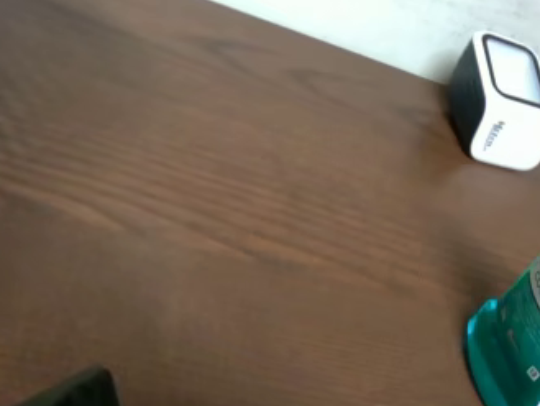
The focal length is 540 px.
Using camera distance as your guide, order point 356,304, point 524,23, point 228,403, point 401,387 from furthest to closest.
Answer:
point 524,23
point 356,304
point 401,387
point 228,403

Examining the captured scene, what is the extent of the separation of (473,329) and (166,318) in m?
0.179

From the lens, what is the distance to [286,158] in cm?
41.3

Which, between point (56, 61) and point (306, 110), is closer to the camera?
point (56, 61)

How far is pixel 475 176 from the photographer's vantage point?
477mm

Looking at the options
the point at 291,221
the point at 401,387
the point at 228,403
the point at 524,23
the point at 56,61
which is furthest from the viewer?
the point at 524,23

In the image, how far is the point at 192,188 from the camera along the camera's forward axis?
35.8cm

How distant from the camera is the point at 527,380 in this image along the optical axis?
26.1cm

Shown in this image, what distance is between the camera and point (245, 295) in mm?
305

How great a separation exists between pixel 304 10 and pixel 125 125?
0.278m

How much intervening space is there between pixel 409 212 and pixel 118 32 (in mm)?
285

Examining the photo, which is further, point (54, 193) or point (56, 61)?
point (56, 61)

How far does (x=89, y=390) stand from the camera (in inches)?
3.66

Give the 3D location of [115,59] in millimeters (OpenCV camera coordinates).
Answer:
(-116, -110, 443)

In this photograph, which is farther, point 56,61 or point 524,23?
point 524,23

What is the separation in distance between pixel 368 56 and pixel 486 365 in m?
0.407

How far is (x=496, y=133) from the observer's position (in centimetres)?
47.6

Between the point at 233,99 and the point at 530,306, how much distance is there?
11.33 inches

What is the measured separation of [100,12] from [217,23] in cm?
10.7

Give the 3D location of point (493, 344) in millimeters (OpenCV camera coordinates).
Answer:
(128, 82, 289)

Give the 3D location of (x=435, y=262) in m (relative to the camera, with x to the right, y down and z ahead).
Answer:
(0.120, 0.043, 0.371)

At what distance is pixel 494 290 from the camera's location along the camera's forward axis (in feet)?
1.201

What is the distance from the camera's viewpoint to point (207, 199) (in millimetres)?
354
